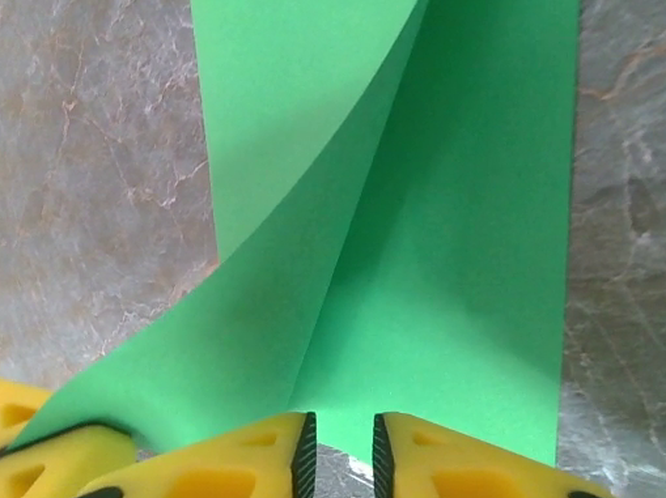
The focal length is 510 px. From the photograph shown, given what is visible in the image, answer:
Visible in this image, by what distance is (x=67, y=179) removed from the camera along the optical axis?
0.231 meters

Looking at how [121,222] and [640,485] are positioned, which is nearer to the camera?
[640,485]

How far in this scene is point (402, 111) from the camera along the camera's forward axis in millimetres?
103

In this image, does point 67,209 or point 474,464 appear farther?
point 67,209

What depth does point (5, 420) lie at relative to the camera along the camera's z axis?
3.76 inches

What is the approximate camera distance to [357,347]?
0.130 meters

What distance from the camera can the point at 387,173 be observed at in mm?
110

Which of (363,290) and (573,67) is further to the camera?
(363,290)

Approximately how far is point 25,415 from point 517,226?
9.9 cm

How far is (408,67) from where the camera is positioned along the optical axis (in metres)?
0.099

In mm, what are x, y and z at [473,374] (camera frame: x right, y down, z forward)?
(30, 27, 110)

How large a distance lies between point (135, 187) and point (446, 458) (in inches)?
6.18

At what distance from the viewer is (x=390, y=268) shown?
117mm

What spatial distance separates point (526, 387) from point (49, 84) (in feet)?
0.716

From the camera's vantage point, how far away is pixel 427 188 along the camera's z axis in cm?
10.5

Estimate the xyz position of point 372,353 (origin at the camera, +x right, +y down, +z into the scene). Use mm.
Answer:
(10, 26, 128)

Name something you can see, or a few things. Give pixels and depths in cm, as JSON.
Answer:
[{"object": "table", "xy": [52, 128], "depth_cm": 22.7}]

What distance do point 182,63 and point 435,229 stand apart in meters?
0.093
